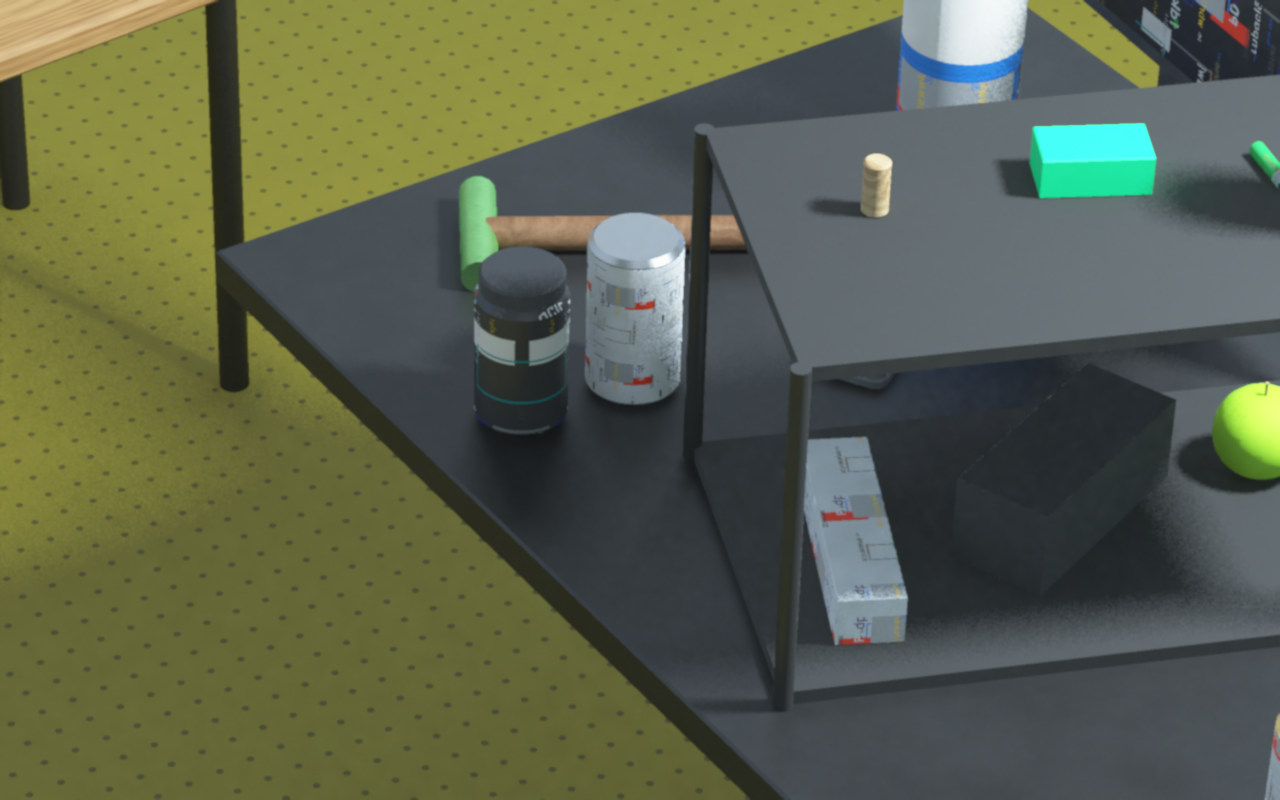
3D distance between the jar located at <521, 341> and the box located at <853, 543> (metres)	0.28
the box located at <853, 543> observed depth (metres)	2.93
camera depth of the jar located at <521, 341> (metres)	3.04
point <1062, 79> or the block located at <1092, 161> farther away	point <1062, 79>
farther from camera (the cylinder located at <876, 185> vs point <31, 618>)	point <31, 618>
camera range to point <214, 204> (metres)	4.12
